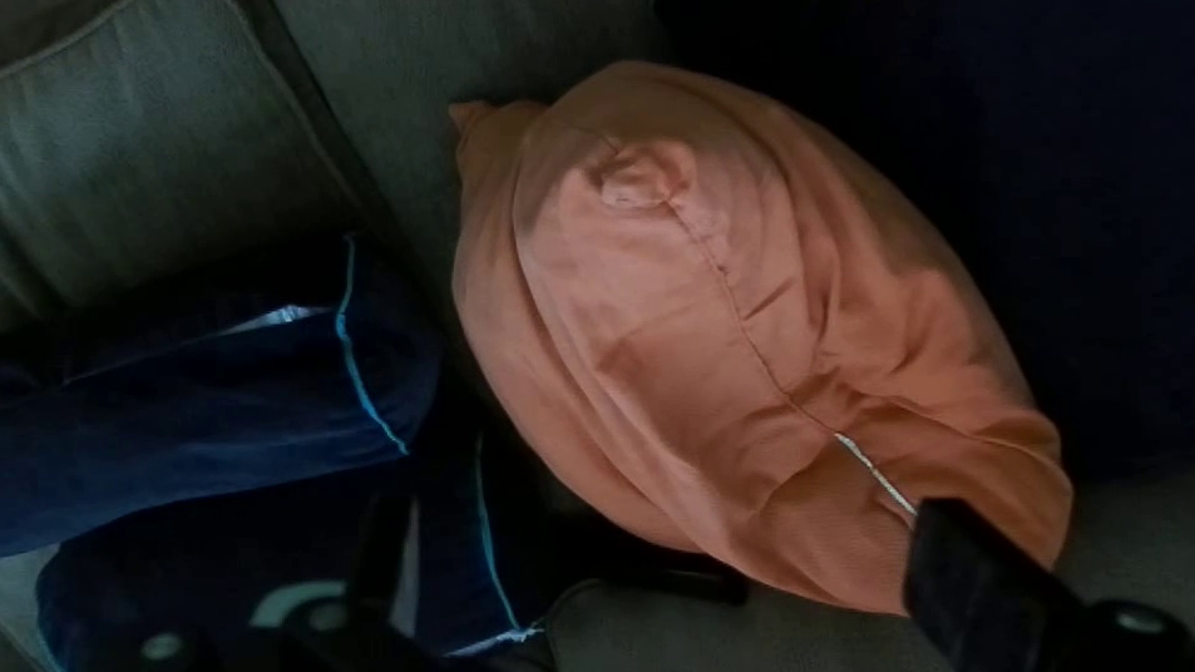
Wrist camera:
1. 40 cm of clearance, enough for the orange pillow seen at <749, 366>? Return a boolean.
True
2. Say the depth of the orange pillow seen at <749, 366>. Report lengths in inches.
That's 19.3 in.
